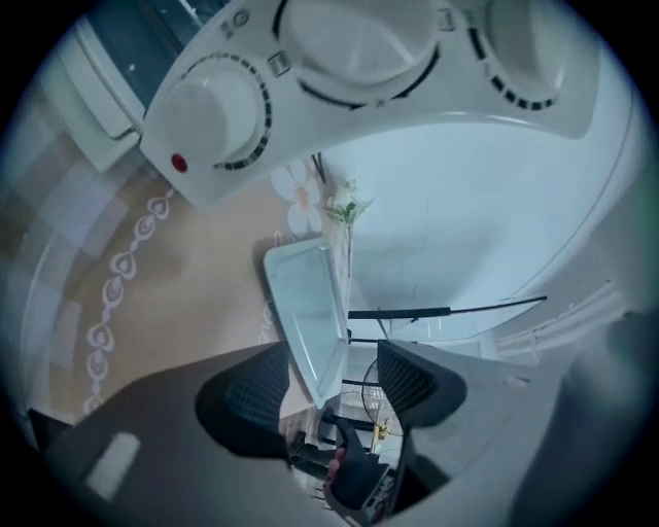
Distance of the spot at column 204, row 226 from the lens? A rough figure will do.
=> 12 cm
Work out how far the spot at column 356, row 389 is from the camera's viewpoint. A rough figure will do.
=> 207 cm
What's the depth of the spot at column 215, row 180 in this frame? A rough figure will do.
=> 7 cm
How far does the tray near column 308, row 309 lie from the point of view of this shot? A rough figure will do.
=> 27 cm
Which is nearest the camera out of the spot at column 286, row 154 and the spot at column 416, row 286?
=> the spot at column 286, row 154
does the spot at column 234, row 275 exceed 40 cm in distance from the camera
(yes/no)
=> no
